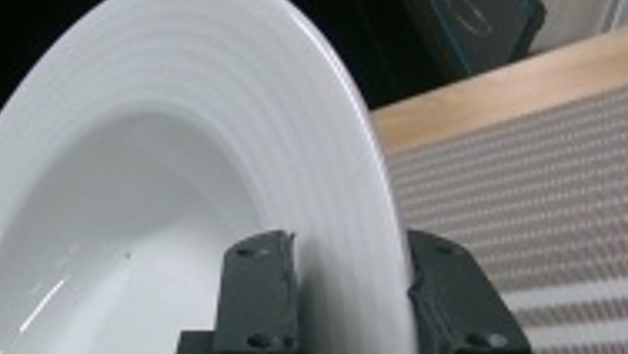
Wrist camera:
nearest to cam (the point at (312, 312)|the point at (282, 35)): The point at (312, 312).
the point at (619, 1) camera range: 2014 mm.
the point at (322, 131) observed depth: 102 mm.
